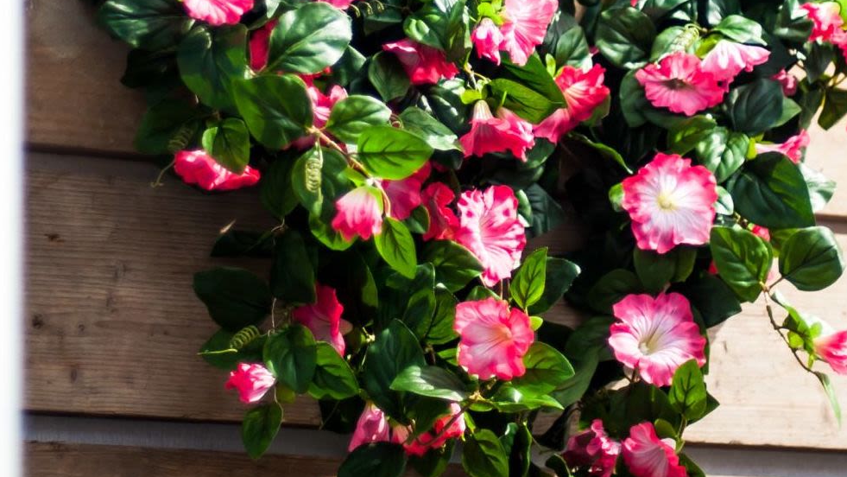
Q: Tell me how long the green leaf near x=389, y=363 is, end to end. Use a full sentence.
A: Based on the photo, the length of the green leaf near x=389, y=363 is estimated at 6cm.
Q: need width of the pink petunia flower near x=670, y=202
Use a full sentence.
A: The true width of the pink petunia flower near x=670, y=202 is 7cm.
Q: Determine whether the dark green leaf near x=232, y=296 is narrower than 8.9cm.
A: yes
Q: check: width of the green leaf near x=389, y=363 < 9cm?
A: yes
